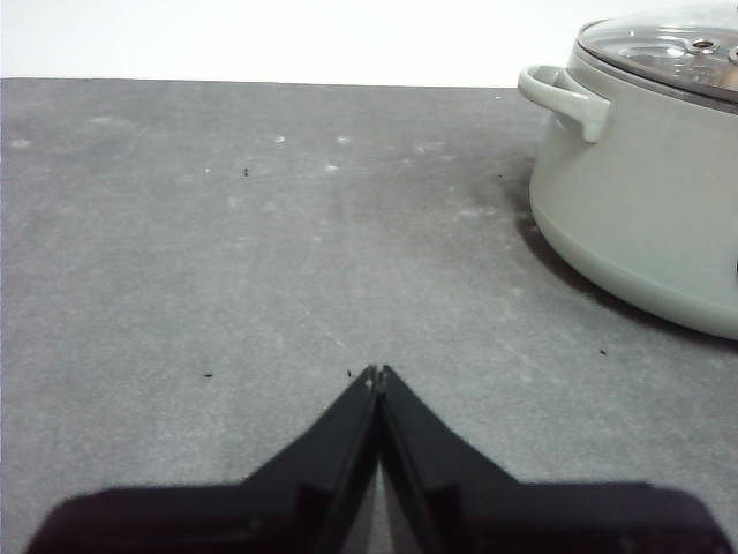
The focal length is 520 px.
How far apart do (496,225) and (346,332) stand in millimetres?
176

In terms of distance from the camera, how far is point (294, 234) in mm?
383

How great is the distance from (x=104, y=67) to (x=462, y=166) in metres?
0.479

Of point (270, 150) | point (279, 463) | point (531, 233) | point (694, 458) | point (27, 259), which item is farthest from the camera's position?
point (270, 150)

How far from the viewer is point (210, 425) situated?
24.3cm

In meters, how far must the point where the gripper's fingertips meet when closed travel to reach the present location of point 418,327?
0.179

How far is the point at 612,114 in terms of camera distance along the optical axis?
0.946 ft

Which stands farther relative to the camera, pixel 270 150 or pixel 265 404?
pixel 270 150

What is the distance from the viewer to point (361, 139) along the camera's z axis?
1.800 ft

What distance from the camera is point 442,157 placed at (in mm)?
521

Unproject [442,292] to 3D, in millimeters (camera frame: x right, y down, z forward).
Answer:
(42, 10, 338)

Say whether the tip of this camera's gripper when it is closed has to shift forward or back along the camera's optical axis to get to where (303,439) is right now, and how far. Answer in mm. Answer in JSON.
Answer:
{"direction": "back", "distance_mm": 40}

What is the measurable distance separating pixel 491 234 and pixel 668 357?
0.491 ft

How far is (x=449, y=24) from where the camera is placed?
685 millimetres

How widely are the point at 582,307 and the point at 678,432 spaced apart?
0.318 feet

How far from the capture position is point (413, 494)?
0.081m

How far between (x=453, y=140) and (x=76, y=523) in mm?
549

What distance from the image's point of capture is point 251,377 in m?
0.268

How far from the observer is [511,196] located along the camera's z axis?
460 millimetres

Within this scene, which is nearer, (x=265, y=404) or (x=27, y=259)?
(x=265, y=404)

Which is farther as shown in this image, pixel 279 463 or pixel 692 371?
pixel 692 371

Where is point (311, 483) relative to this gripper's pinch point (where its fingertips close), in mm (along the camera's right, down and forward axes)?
(-10, 4, -55)

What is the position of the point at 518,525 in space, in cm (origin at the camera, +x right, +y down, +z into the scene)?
(1.4, 2.5, 5.2)

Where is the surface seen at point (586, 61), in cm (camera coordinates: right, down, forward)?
(12.3, -12.8, 31.1)

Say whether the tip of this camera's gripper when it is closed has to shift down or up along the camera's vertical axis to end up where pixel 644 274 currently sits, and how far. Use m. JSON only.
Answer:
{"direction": "up", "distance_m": 0.029}

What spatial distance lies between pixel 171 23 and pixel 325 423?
68.4 cm

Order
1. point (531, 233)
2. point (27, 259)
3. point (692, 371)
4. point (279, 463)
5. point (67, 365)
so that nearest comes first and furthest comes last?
point (279, 463), point (67, 365), point (692, 371), point (27, 259), point (531, 233)
